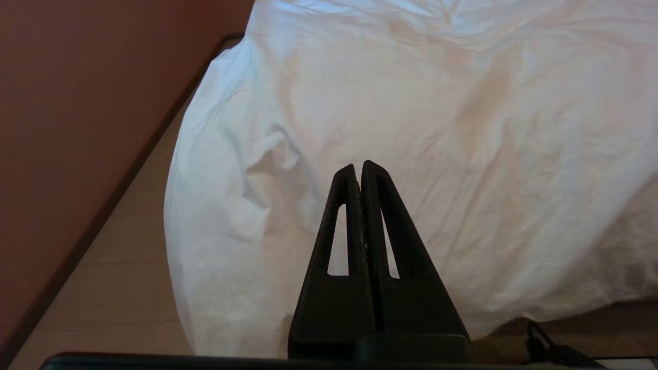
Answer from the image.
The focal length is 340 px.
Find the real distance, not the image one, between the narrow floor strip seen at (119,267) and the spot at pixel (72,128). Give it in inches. It comes to 19.3 in.
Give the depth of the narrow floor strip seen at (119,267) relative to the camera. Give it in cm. The depth is 102.5 cm.
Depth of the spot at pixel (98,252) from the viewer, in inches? I'd say 42.5 in.
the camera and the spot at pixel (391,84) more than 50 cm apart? No.
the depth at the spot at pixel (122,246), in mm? Close to 1084 mm.
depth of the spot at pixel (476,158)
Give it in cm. Estimated at 33.5 cm.
